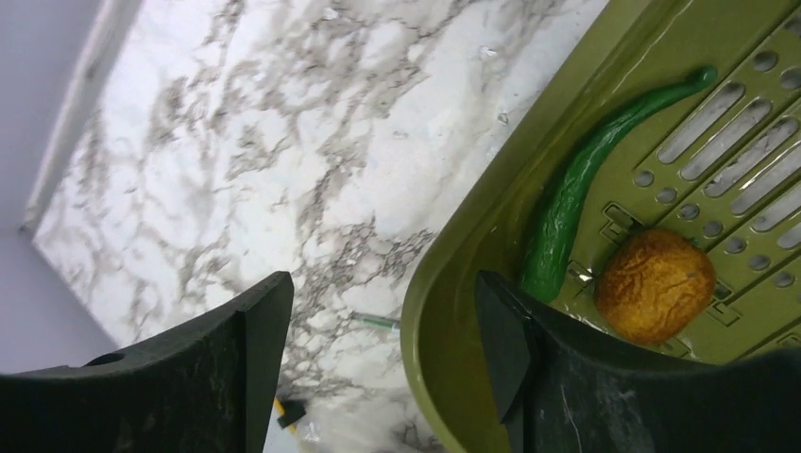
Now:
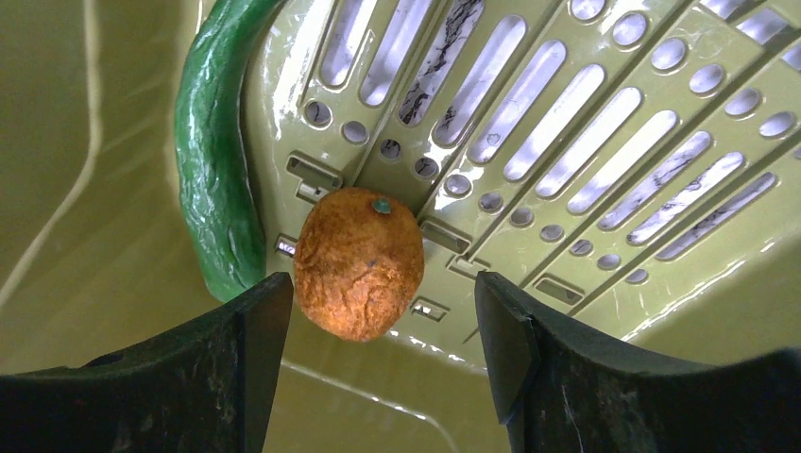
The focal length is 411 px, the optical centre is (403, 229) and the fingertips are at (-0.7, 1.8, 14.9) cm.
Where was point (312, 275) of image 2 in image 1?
[633, 279]
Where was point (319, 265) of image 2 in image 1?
[643, 272]
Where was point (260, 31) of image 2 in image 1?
[634, 126]
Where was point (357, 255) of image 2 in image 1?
[681, 267]
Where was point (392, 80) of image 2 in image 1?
[709, 166]
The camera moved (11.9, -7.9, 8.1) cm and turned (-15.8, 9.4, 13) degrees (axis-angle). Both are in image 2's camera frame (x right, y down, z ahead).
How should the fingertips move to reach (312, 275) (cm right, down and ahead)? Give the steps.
Match in image 1: (633, 279)
Lens distortion: small
Without the rotation = (633, 279) rotated by (15.8, -9.4, -13) degrees = (548, 123)
Disparity in x = 548 - 312 = 236 px
Pixels from centre = 548 - 403 = 145 px
Depth = (focal length * move right - pixels from centre * move ahead) / disparity = (411 * 11.9 - 145 * 8.1) / 236 = (4890.9 - 1174.5) / 236 = 3716.4 / 236 = 15.7 cm
Right of the camera = (x - centre x) * depth / focal length = (312 - 403) * 15.7 / 411 = -3.5 cm
Down from the camera = (y - centre y) * depth / focal length = (275 - 229) * 15.7 / 411 = 1.8 cm
From the fingertips = (right, down, depth) - fingertips = (-3.5, 1.8, 15.7) - (-0.7, 1.8, 14.9) = (-2.8, 0.0, 0.8) cm
If I closed now, would that point be between the fingertips? maybe
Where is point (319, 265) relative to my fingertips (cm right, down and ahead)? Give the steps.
Match in image 1: (643, 272)
Lens distortion: small
Without the rotation = (643, 272) rotated by (15.8, -9.4, -13) degrees = (556, 114)
Disparity in x = 556 - 319 = 237 px
Pixels from centre = 556 - 403 = 153 px
Depth = (focal length * move right - pixels from centre * move ahead) / disparity = (411 * 11.9 - 153 * 8.1) / 237 = (4890.9 - 1239.3) / 237 = 3651.6 / 237 = 15.4 cm
Right of the camera = (x - centre x) * depth / focal length = (319 - 403) * 15.4 / 411 = -3.1 cm
Down from the camera = (y - centre y) * depth / focal length = (265 - 229) * 15.4 / 411 = 1.3 cm
From the fingertips = (right, down, depth) - fingertips = (-3.1, 1.3, 15.4) - (-0.7, 1.8, 14.9) = (-2.4, -0.5, 0.5) cm
If I closed now, would that point be between the fingertips? maybe
